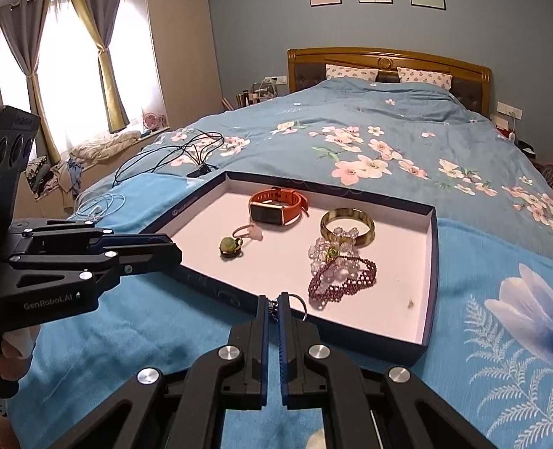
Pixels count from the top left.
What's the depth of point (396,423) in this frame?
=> 4.8 centimeters
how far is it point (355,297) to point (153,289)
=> 19.5 centimeters
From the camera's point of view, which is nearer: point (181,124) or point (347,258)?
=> point (347,258)
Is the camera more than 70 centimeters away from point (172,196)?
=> no
